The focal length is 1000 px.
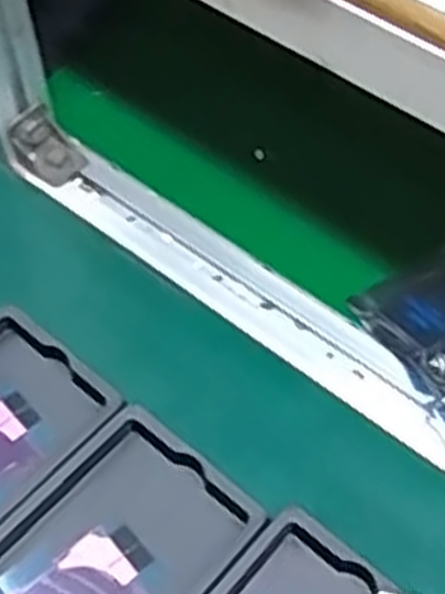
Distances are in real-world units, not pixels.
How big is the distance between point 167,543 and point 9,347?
0.142 meters

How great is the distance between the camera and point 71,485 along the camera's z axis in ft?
1.649

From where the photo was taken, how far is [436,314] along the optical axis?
1.779 feet

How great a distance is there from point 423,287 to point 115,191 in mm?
197

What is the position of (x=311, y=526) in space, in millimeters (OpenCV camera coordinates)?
(42, 104, 475)

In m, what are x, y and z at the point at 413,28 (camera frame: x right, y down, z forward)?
(0.074, -0.104, 0.371)

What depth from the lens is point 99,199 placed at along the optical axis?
61.9 centimetres

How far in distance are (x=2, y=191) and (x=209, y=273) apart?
15.4 cm

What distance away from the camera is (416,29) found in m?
0.372

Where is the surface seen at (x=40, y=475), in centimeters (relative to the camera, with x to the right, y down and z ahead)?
(-8.5, 8.2, 49.9)

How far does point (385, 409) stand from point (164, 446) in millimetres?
116

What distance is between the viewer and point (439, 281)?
555 mm

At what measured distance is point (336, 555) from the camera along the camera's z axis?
0.464 m

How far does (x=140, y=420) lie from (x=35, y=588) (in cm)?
8.7

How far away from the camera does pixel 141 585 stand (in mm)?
477

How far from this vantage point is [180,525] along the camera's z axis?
0.486 metres

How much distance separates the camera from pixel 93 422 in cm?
51.1
